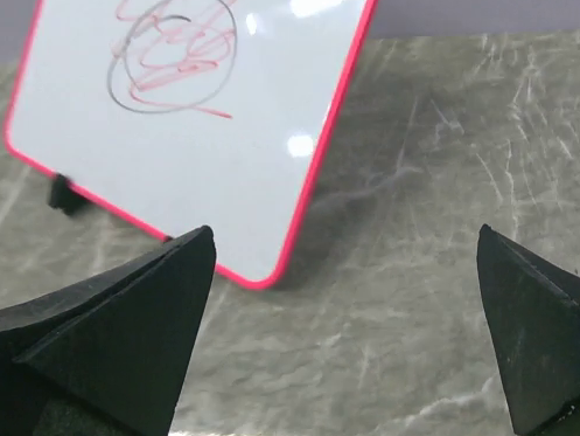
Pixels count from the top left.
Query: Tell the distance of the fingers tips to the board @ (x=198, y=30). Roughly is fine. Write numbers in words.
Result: eleven inches
